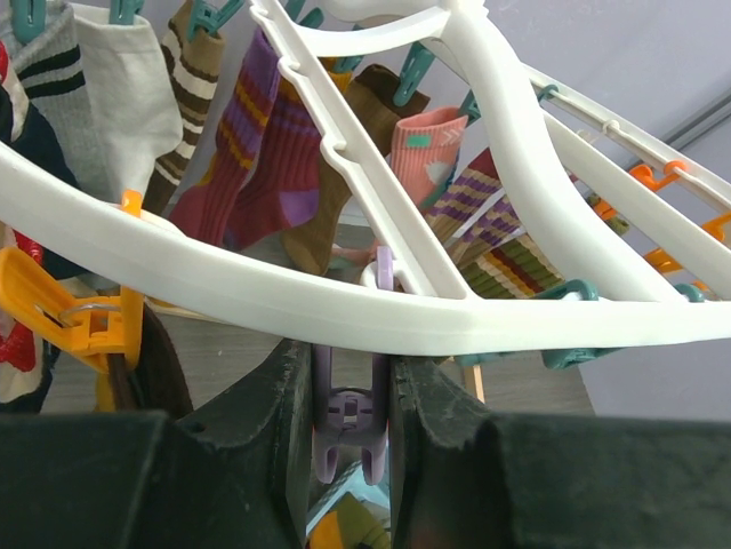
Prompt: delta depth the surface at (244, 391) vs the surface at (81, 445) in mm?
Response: 59

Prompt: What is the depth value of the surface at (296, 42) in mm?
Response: 216

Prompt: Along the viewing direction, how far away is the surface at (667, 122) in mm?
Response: 760

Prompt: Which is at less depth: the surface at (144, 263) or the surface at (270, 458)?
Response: surface at (270, 458)

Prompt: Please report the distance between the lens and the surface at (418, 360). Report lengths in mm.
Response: 110

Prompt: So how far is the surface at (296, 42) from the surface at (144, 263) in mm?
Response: 155

